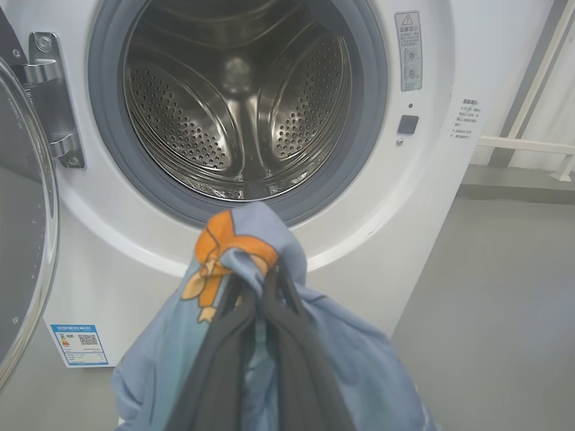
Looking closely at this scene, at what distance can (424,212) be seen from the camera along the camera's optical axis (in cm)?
44.9

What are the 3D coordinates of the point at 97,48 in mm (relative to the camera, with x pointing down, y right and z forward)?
(-170, -192, 301)

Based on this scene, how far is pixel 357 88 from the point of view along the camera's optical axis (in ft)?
1.23

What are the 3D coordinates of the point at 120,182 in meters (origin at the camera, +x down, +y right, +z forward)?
(-0.040, -0.207, 0.380)

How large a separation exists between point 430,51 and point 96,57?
14.06 inches

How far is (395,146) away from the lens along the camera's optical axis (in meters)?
0.41

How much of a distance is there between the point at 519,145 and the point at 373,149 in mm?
1290

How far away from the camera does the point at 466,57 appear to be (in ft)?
1.15

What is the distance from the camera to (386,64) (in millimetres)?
354

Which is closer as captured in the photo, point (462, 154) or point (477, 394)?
point (462, 154)

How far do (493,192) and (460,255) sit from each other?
1.722 feet

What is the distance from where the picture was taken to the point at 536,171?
1.44m

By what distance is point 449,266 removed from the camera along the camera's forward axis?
96.9 cm

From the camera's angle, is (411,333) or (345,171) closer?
(345,171)

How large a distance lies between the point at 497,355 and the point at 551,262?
1.777 ft

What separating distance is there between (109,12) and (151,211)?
22.7 centimetres

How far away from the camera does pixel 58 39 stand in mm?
289

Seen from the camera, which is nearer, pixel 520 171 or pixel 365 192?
pixel 365 192

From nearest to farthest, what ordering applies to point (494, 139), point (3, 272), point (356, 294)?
point (3, 272) < point (356, 294) < point (494, 139)

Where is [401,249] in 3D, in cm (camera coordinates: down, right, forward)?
(5.1, 16.5, 47.8)

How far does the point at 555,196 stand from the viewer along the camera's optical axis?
136.3cm

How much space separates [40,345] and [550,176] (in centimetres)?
188.2

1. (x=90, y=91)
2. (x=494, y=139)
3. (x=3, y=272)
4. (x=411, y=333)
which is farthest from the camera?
(x=494, y=139)
